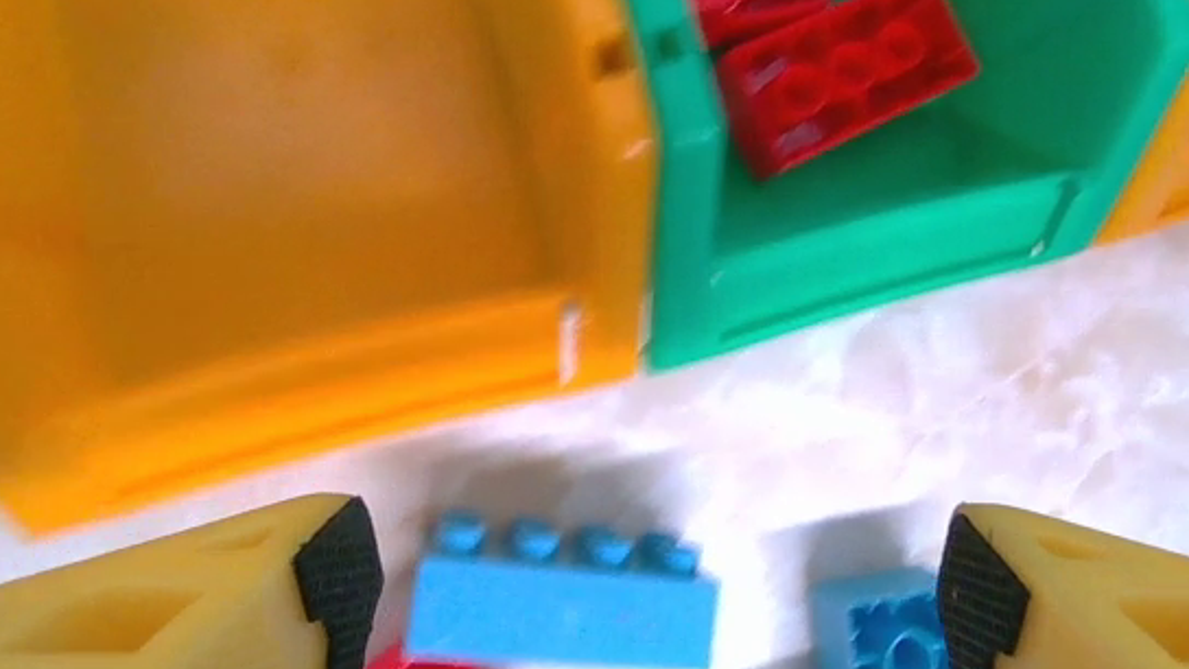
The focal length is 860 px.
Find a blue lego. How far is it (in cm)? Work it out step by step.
Position in the image: (521, 593)
Edges: (415, 583), (715, 614)
Size in the image = √((715 − 415)² + (614 − 583)²) = 302 px
Physical size ≈ 6.3 cm
Depth = focal length × physical size / size in the image = 860 × 6.3 / 302 = 17.9 cm
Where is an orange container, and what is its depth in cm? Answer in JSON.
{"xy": [311, 143], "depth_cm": 20.4}
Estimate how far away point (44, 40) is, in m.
0.192
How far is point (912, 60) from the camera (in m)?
0.222
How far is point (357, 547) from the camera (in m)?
0.089
